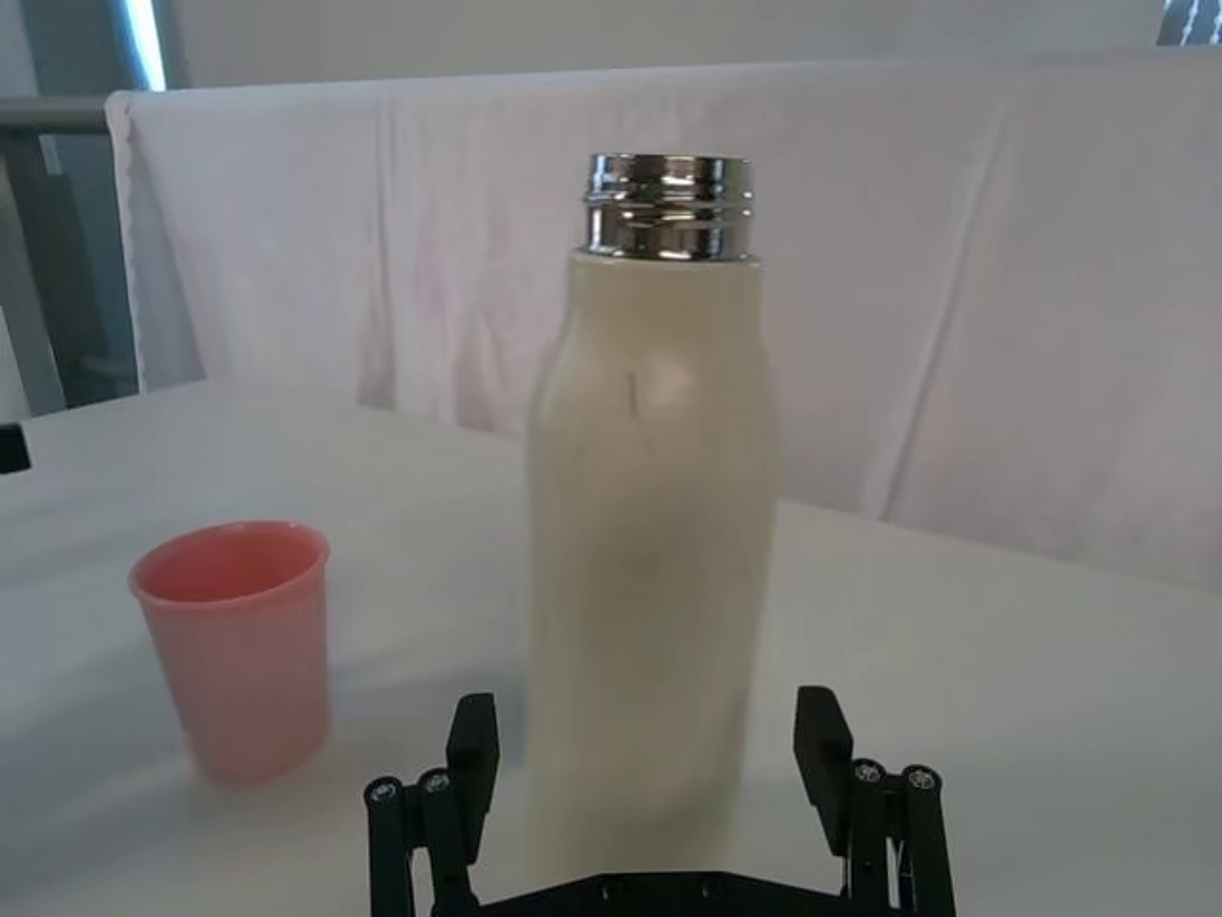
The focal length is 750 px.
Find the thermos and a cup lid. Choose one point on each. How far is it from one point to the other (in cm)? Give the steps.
Thermos: pixel (653, 518), depth: about 17.2 cm
Cup lid: pixel (669, 207), depth: about 16.2 cm
Offset across the image: about 6.8 cm
Depth offset = 17.2 - 16.2 = 1.0 cm
Straight-line distance = sqrt(offset across the image^2 + depth offset^2) = sqrt(6.8^2 + 1.0^2) = 6.9 cm
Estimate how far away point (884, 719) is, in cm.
33.4
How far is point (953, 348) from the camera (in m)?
0.526
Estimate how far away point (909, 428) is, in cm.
55.6
